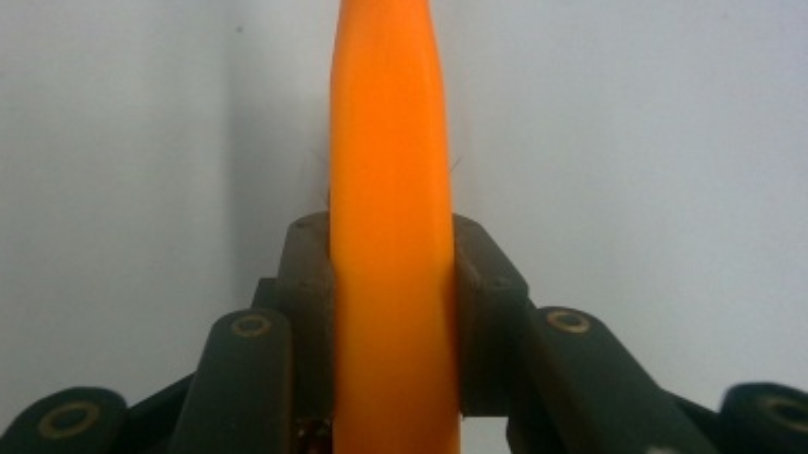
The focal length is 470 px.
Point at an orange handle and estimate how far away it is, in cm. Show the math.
Pixel: (396, 400)
Edges: (333, 259), (452, 257)
Apparent size = √((452 − 333)² + (259 − 257)²) = 119 px
Physical size ≈ 2.1 cm
Distance from the camera = focal length × physical size / apparent size = 470 × 2.1 / 119 = 8.3 cm
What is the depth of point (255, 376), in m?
0.061
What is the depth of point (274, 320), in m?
0.074
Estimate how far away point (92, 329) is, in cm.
13.0
